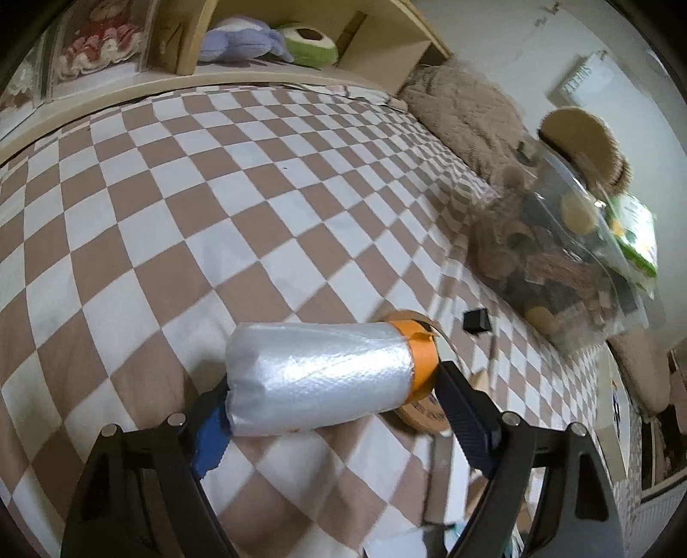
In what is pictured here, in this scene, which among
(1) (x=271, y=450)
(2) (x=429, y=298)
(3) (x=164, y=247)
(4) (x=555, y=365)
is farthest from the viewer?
(4) (x=555, y=365)

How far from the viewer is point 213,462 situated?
0.07 meters

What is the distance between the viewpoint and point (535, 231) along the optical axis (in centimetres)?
27.1

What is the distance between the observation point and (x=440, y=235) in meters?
0.33

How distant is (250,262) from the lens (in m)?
0.16

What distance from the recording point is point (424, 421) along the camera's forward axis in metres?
0.15

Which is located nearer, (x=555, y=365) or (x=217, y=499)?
(x=217, y=499)

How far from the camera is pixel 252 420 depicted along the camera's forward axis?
0.08 metres

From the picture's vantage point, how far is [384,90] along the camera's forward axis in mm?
625

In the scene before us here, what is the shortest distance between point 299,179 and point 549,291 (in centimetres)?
38.0

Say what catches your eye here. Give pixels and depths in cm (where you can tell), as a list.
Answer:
- wooden shelf [387, 37]
- clear plastic container [570, 266]
- bed [223, 180]: 18.1 cm

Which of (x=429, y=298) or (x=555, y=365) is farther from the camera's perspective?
(x=555, y=365)

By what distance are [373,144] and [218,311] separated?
36.9cm

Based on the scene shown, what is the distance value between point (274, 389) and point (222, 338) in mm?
61

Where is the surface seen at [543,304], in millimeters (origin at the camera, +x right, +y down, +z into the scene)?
(321, 17, 329)

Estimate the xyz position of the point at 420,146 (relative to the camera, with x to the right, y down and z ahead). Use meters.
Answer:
(0.176, -0.330, 0.502)

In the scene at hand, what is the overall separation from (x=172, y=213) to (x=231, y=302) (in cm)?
7.7

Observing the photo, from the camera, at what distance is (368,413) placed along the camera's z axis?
10.3 cm
